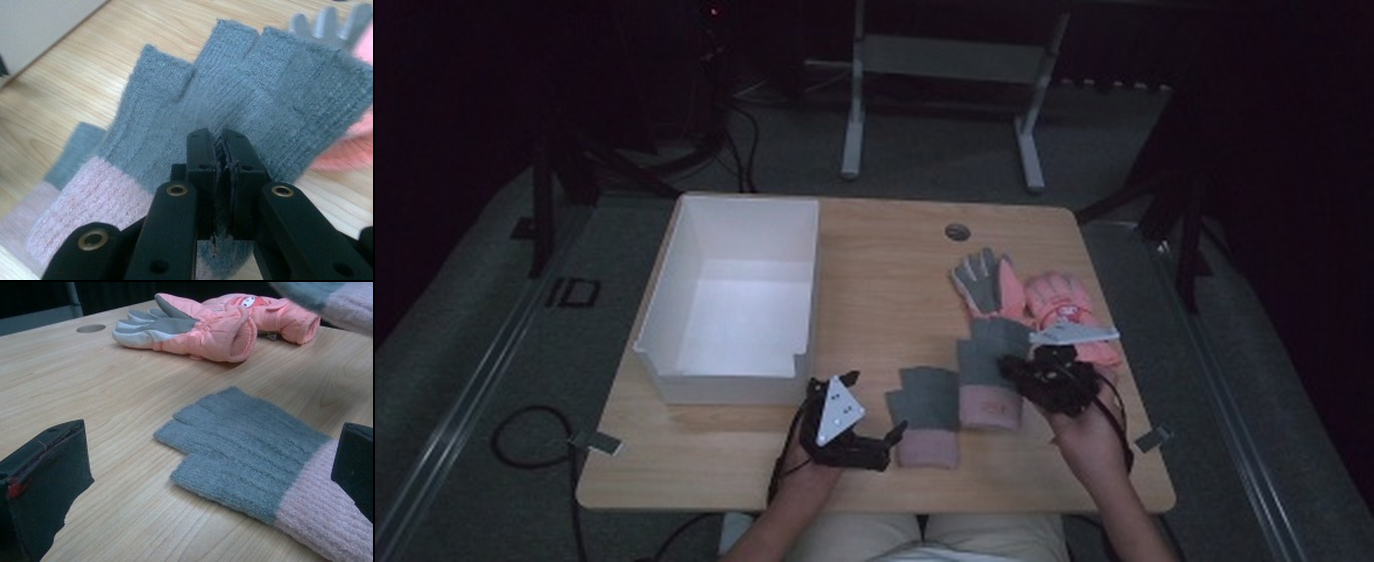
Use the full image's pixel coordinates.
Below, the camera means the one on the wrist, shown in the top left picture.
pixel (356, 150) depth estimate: 19.8 centimetres
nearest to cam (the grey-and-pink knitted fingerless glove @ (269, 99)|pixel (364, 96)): pixel (364, 96)
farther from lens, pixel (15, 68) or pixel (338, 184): pixel (15, 68)
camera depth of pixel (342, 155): 20.4 centimetres
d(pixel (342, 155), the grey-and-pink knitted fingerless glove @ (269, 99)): 13.1 centimetres
